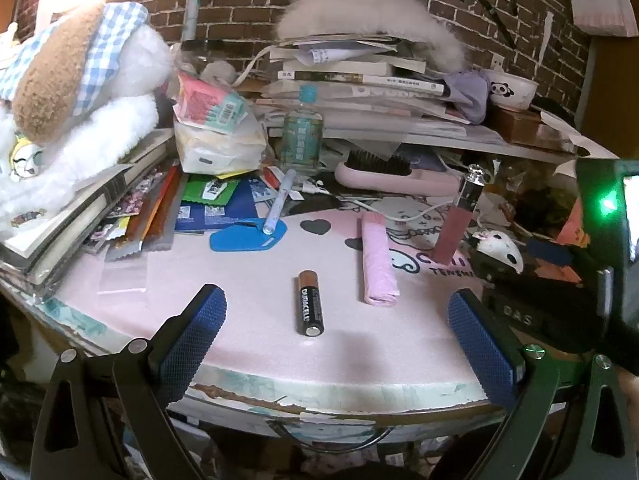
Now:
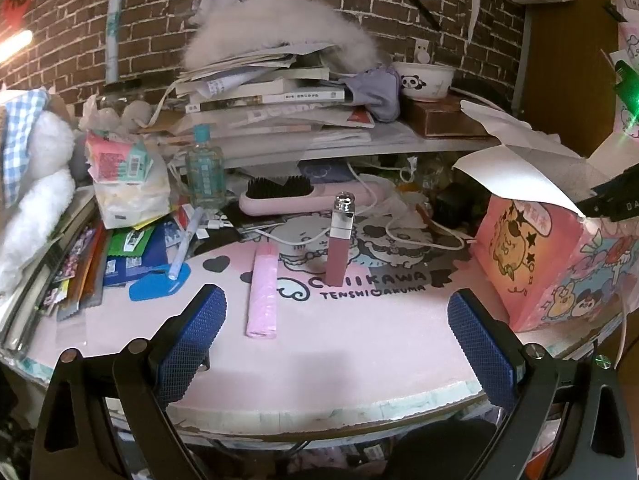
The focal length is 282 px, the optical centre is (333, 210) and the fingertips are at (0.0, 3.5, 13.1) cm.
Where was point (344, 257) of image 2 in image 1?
[460, 233]
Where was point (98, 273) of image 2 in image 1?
[170, 216]
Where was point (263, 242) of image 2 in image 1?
[365, 212]
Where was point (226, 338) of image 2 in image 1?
[341, 302]
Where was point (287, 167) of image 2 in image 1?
[383, 147]
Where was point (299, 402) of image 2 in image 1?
[425, 375]
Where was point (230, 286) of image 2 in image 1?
[334, 249]
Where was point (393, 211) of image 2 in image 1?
[481, 206]
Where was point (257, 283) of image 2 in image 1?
[371, 247]
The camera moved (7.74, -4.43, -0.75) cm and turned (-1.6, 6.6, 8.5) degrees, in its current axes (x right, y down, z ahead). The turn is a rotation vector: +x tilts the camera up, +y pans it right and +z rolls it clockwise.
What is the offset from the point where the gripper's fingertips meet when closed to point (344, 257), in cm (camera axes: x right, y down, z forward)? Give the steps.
Match in image 1: (460, 233)
Lens distortion: too large to triangulate
Depth ~ 24.8 cm
Right of the camera = (x - centre x) * depth / focal length = (344 - 333) * 24.8 / 282 = 1.0 cm
Down from the camera = (y - centre y) * depth / focal length = (257 - 210) * 24.8 / 282 = 4.1 cm
From the fingertips = (right, down, depth) - fingertips = (1.0, 4.1, 24.8) - (0.0, 3.5, 13.1) = (1.0, 0.6, 11.7) cm
Between the fingers? no
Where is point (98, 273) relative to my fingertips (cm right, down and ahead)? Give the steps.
Match in image 1: (170, 216)
Lens distortion: too large to triangulate
Depth ~ 21.6 cm
Right of the camera ~ -24.9 cm
Down from the camera ~ 6.8 cm
From the fingertips = (right, down, depth) - fingertips = (-24.9, 6.8, 21.6) - (0.0, 3.5, 13.1) = (-24.9, 3.3, 8.5) cm
Between the fingers? no
